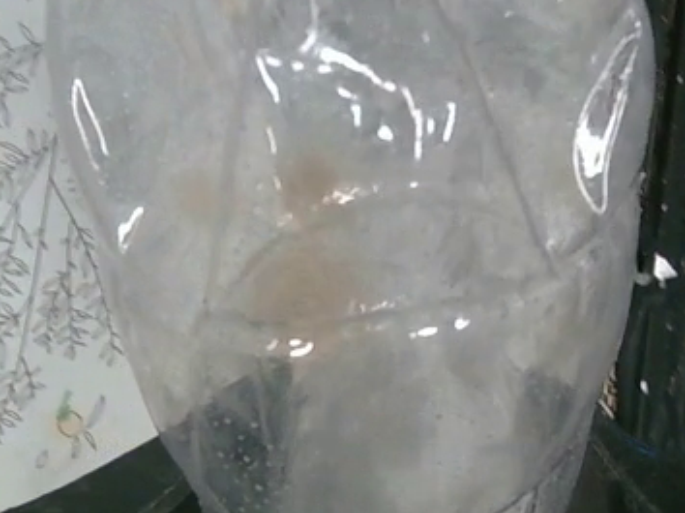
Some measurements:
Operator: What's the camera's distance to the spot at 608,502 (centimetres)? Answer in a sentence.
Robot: The distance from the camera to the spot at 608,502 is 8.6 centimetres.
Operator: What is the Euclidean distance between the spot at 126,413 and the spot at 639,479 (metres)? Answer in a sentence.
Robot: The vector from the spot at 126,413 to the spot at 639,479 has a length of 0.212 metres.
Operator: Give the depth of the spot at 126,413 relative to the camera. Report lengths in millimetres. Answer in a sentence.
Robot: The spot at 126,413 sits 266 millimetres from the camera.
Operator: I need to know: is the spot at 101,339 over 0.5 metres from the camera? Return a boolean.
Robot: false
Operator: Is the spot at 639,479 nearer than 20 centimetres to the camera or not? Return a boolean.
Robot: true
